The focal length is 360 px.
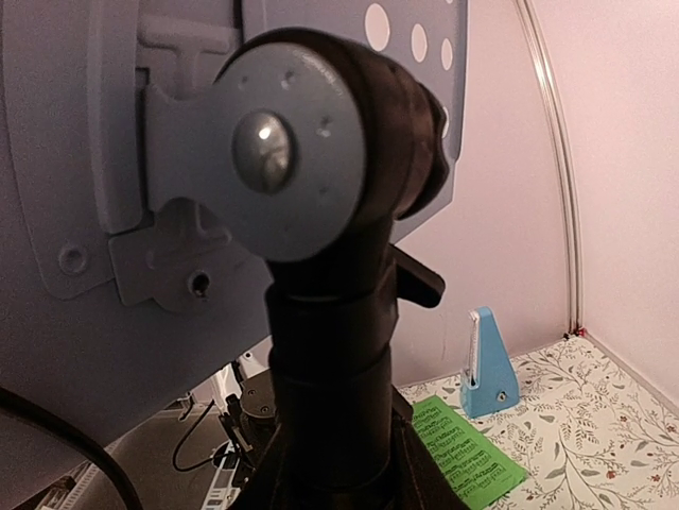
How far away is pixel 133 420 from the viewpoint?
0.074 metres

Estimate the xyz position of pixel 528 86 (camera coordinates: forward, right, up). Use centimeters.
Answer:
(67.2, 41.8, 36.9)

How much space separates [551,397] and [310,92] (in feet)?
2.404

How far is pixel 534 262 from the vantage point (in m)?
0.765

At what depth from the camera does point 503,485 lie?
1.403ft

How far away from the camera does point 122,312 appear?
0.225 feet

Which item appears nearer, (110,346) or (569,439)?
(110,346)

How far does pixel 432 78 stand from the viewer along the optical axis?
0.170 meters

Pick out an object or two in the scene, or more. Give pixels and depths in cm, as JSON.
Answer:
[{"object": "black post", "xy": [329, 362], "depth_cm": 5.4}]

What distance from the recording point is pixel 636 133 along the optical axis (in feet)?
1.477

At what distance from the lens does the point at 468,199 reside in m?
0.737

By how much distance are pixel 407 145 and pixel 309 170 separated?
1.3cm

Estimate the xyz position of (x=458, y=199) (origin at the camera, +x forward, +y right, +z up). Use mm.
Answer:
(737, 251, 114)

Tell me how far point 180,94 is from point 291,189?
0.044m

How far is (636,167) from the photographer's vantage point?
0.473m

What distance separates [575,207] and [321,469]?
2.799 ft

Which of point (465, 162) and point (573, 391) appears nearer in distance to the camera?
point (573, 391)

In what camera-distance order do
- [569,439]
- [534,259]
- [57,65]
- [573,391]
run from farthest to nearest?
[534,259] → [573,391] → [569,439] → [57,65]
